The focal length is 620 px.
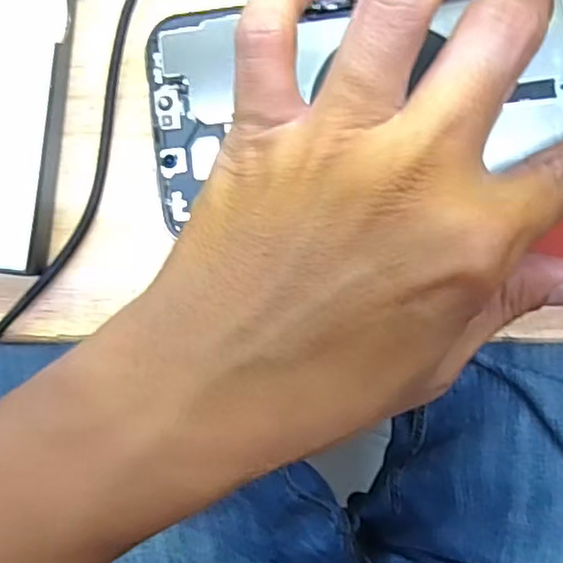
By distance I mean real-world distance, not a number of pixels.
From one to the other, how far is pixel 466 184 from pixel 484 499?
0.271m

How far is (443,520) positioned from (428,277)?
287 millimetres

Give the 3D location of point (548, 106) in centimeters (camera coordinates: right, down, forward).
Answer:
(8.4, -5.6, 20.0)

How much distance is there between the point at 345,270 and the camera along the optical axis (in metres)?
0.144

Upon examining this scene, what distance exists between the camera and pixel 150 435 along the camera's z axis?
148 millimetres

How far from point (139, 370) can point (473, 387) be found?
0.897 ft

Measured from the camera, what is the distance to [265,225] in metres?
0.151

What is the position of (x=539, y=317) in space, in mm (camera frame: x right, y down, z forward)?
(85, 11, 214)

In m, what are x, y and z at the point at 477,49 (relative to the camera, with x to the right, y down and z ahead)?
(0.045, -0.054, 0.144)

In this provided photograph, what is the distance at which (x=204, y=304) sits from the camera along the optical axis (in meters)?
0.151

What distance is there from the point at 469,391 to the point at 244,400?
26.3 cm

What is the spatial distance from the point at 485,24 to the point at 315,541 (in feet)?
1.134

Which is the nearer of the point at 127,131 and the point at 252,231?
the point at 252,231

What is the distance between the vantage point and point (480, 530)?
1.200 feet

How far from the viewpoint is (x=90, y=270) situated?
0.221 m

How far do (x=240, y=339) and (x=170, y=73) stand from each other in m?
0.103

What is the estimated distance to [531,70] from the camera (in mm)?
200

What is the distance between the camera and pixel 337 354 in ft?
0.484

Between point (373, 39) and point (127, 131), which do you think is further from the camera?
point (127, 131)

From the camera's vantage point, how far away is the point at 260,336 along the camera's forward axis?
0.146m

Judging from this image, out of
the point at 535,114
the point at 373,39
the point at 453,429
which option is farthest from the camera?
the point at 453,429

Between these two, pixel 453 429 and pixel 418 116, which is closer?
pixel 418 116

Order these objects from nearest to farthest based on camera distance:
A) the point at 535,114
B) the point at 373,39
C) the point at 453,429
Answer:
the point at 373,39 < the point at 535,114 < the point at 453,429
